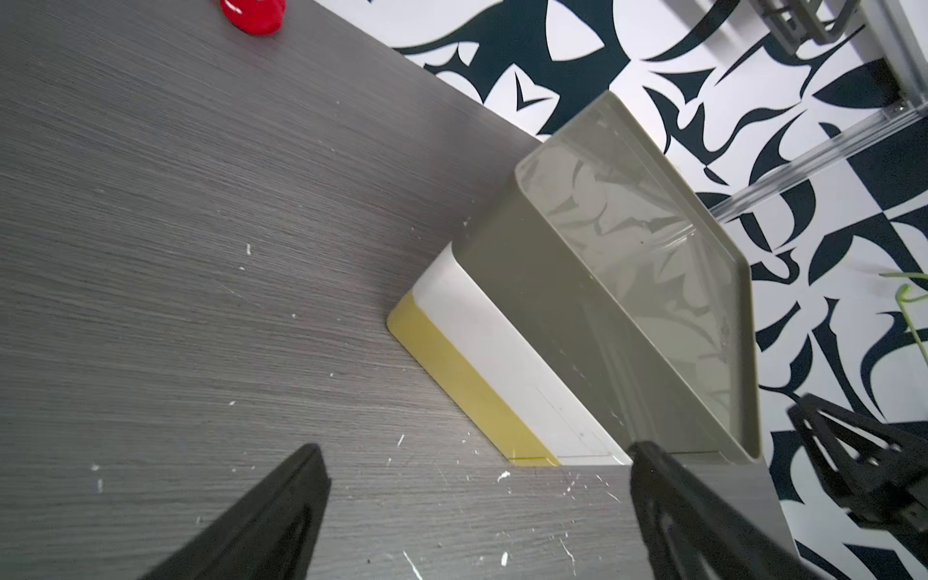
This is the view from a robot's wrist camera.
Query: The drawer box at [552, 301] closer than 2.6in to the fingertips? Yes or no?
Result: No.
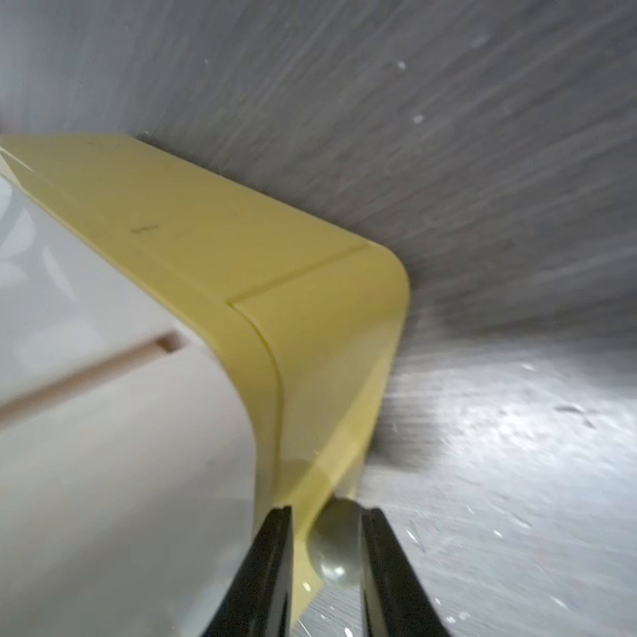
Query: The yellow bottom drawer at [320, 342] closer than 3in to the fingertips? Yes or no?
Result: Yes.
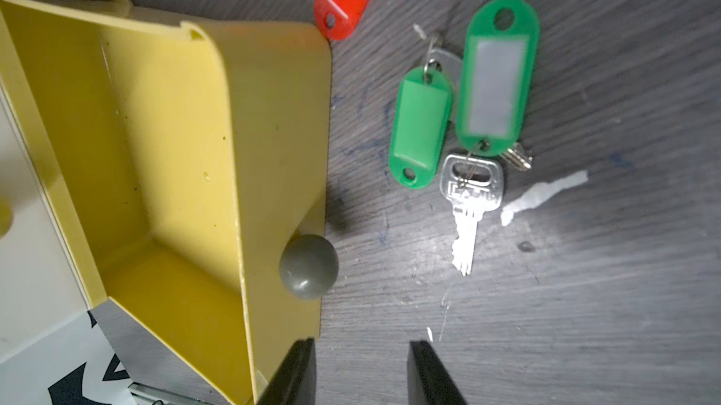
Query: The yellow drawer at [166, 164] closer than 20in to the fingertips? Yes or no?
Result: Yes.
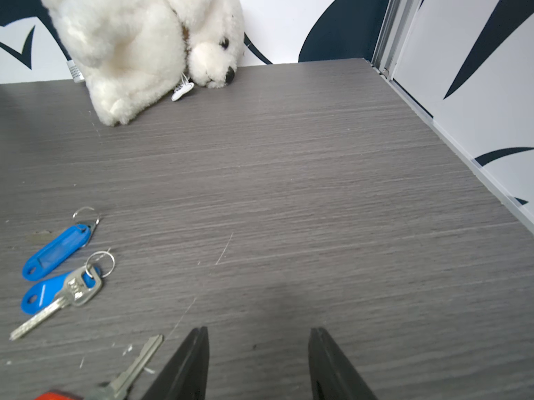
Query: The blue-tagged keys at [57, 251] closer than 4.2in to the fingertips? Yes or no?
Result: No.
